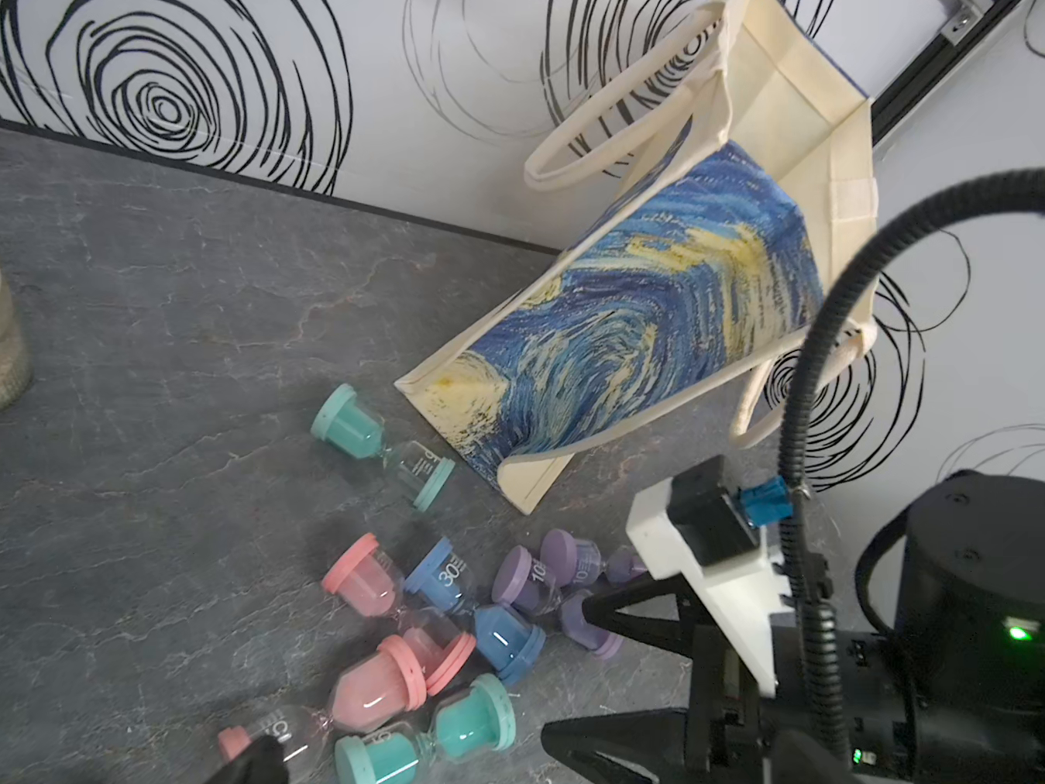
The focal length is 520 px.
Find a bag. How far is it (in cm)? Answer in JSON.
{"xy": [684, 294], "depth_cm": 33.6}
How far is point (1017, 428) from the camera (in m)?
0.584
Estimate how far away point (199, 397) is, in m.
0.364
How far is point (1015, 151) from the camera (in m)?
0.579
